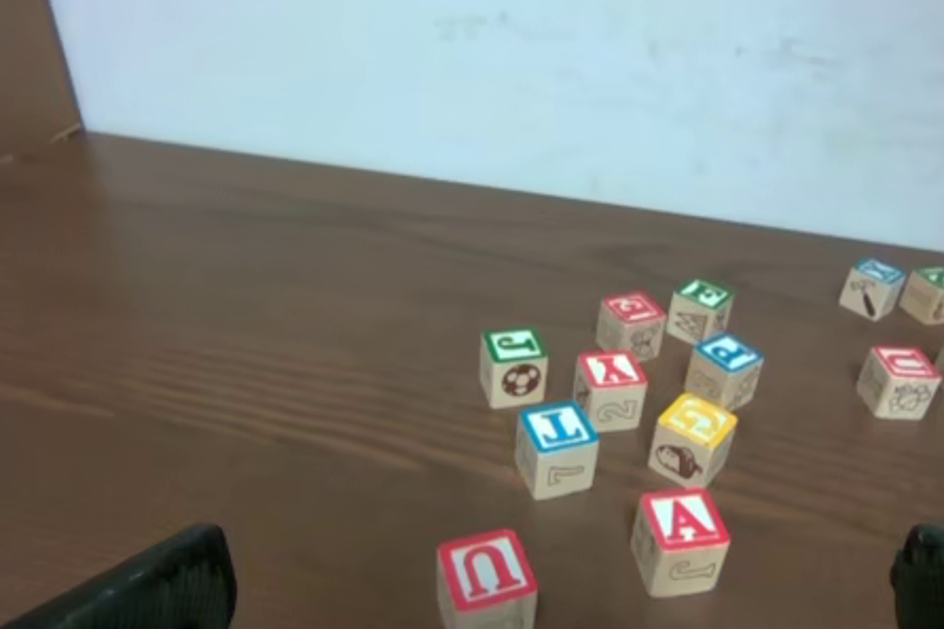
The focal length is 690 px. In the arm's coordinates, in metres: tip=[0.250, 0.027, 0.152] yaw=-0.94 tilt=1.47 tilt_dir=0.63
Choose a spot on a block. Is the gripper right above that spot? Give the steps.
Block: pixel (485, 581)
Where the gripper would land: below the picture
Offset right in the picture: about -0.012 m
Offset up in the picture: about 0.095 m
Picture right, in the arm's axes = (cos(yaw), sin(yaw)) = (cos(-0.94), sin(-0.94)) = (0.590, -0.808)
Picture up, in the arm's axes = (-sin(yaw), cos(yaw)) = (0.808, 0.590)
Move = offset right * picture right + offset up * picture up = -0.012 * (0.590, -0.808) + 0.095 * (0.808, 0.590) = (0.070, 0.066) m
New position = tip + move = (0.250, 0.027) + (0.070, 0.066) = (0.320, 0.093) m
Distance to move = sqrt(0.070^2 + 0.066^2) = 0.096 m
Lined up (within 0.02 m)? 0.096 >= 0.02, so no
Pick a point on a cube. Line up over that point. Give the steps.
Cube: pixel (557, 435)
Where the gripper would land: below the picture
Offset right in the picture: about 0.012 m
Offset up in the picture: about 0.174 m
Picture right, in the arm's axes = (cos(yaw), sin(yaw)) = (cos(-0.94), sin(-0.94)) = (0.590, -0.808)
Picture up, in the arm's axes = (-sin(yaw), cos(yaw)) = (0.808, 0.590)
Move = offset right * picture right + offset up * picture up = 0.012 * (0.590, -0.808) + 0.174 * (0.808, 0.590) = (0.148, 0.093) m
New position = tip + move = (0.250, 0.027) + (0.148, 0.093) = (0.398, 0.120) m
Distance to move = sqrt(0.148^2 + 0.093^2) = 0.175 m
Lined up before moving (within 0.02 m)? 0.175 >= 0.02, so no
